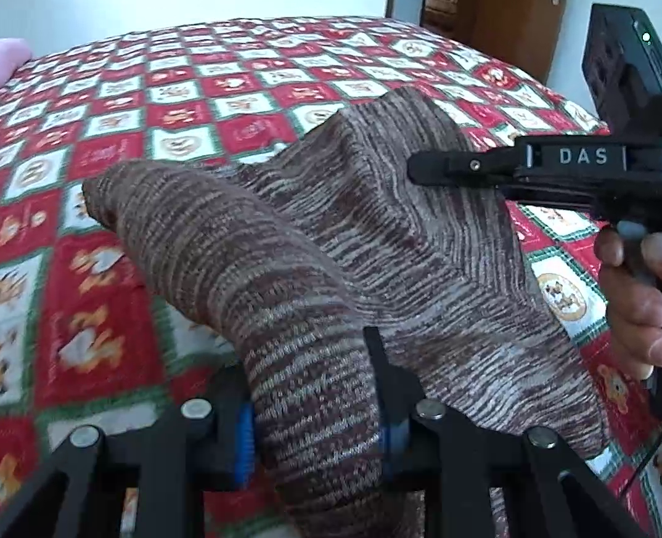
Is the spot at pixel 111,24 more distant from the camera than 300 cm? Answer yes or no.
No
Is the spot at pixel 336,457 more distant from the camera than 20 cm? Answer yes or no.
No
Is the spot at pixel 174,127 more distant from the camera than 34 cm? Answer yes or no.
Yes
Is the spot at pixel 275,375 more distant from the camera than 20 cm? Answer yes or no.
No
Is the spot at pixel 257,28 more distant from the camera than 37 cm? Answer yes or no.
Yes
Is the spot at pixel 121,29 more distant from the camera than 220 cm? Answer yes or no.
No
